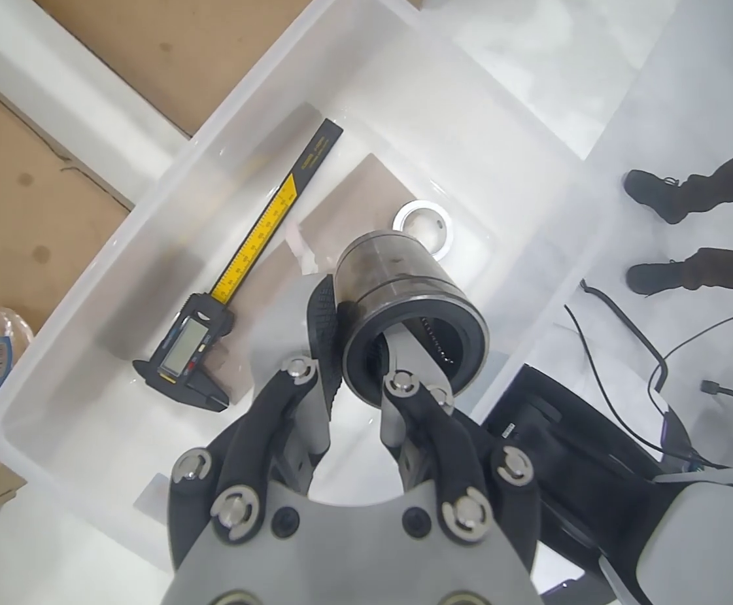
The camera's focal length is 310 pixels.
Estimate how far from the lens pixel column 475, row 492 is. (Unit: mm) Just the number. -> 65
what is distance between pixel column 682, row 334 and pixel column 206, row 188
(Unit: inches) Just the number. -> 61.7
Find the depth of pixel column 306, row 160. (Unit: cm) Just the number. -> 23.0
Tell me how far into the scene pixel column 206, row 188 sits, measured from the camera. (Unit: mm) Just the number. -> 168
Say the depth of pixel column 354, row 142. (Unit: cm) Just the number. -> 24.4
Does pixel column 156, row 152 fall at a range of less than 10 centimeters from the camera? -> no
